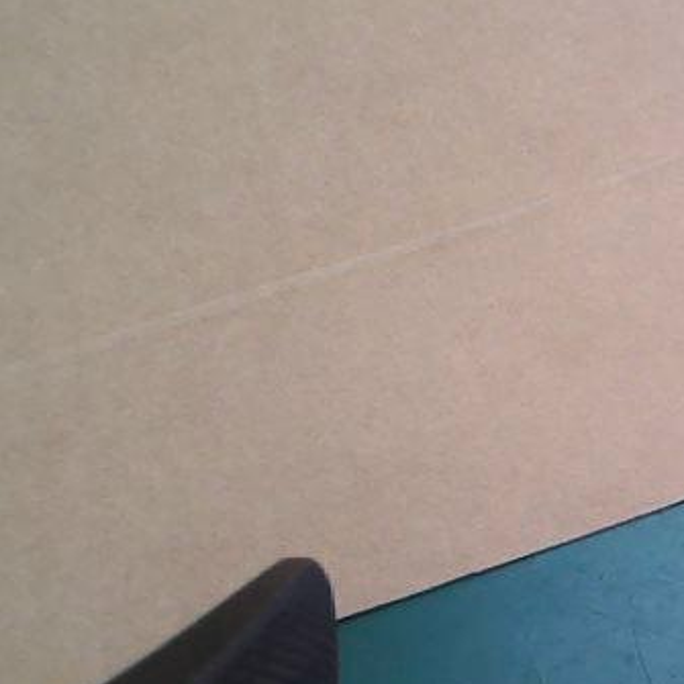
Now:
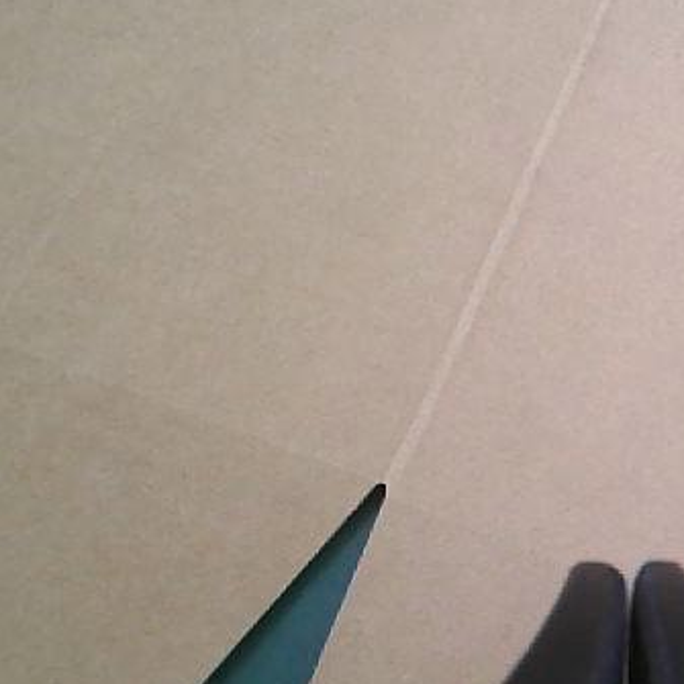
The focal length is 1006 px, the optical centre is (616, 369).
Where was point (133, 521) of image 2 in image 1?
[385, 519]
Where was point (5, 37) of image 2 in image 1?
[319, 57]
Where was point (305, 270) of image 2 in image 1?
[573, 292]
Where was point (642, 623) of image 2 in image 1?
on the gripper
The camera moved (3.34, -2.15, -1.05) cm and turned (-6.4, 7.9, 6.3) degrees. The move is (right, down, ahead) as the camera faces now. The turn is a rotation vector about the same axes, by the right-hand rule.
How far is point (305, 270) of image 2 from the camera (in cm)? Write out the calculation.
Match in image 1: (573, 292)
Lens distortion: small
Corrected for the turn = (573, 292) rotated by (6.4, -7.9, -6.3) degrees = (416, 189)
Parallax in x = 416 - 305 = 111 px
Pixels from centre = 416 - 616 = -200 px
Depth = (focal length * move right - pixels from centre * move ahead) / parallax = (1006 * 3.34 - (-200) * (-1.05)) / 111 = (3360.04 - 210) / 111 = 3150.04 / 111 = 28.4 cm
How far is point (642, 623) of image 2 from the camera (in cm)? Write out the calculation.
Match in image 1: it moves with the camera, so can't triangulate
Depth: about 10.2 cm
